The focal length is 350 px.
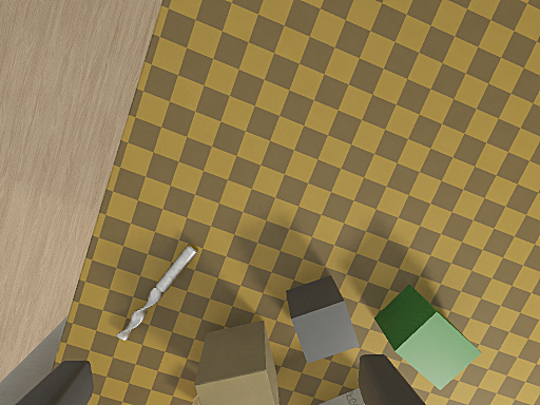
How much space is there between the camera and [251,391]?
27.5 cm

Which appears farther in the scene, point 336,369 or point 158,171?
point 336,369

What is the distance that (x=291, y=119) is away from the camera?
0.996ft

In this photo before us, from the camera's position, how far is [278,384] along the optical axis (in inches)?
14.08

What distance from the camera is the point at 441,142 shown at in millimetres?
313

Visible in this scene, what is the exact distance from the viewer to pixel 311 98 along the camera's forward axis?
0.301 metres

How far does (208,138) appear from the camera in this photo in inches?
11.96

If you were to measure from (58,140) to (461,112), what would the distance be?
4.067 ft

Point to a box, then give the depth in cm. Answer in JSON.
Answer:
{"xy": [237, 367], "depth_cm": 28.1}

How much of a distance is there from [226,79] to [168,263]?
173 millimetres

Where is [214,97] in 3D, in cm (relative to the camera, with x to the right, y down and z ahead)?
(-4.7, -8.9, 29.7)

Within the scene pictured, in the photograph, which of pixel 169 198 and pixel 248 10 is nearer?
pixel 248 10

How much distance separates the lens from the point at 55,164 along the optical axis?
3.903 feet

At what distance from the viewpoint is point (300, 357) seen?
1.155ft

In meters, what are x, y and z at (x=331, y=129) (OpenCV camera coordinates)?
(0.054, -0.064, 0.307)

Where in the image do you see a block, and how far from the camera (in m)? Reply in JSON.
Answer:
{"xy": [321, 319], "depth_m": 0.288}

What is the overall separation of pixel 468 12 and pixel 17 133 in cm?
133.3

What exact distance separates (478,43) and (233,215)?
25.7 centimetres
